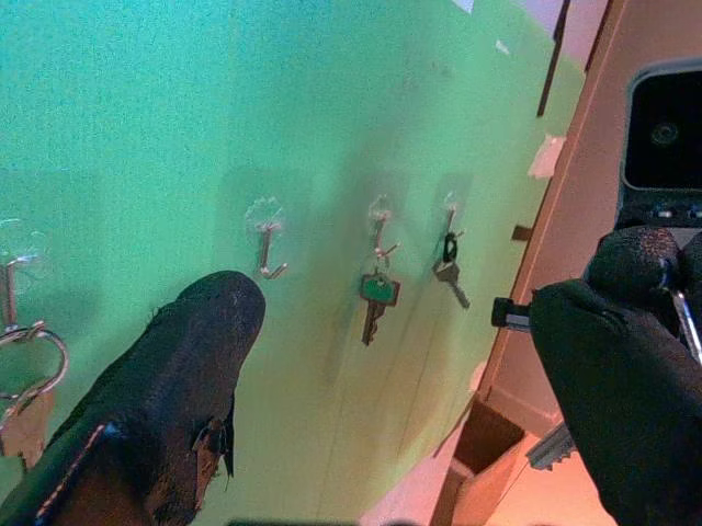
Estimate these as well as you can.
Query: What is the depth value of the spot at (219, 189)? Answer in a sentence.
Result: The spot at (219, 189) is at a depth of 180 mm.
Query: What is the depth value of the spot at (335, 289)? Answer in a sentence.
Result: The spot at (335, 289) is at a depth of 269 mm.
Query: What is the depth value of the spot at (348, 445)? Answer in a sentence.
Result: The spot at (348, 445) is at a depth of 361 mm.
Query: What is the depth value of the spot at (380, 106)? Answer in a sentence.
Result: The spot at (380, 106) is at a depth of 238 mm.
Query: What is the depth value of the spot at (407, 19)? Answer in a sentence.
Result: The spot at (407, 19) is at a depth of 229 mm.
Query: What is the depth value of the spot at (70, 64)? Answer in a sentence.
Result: The spot at (70, 64) is at a depth of 124 mm.
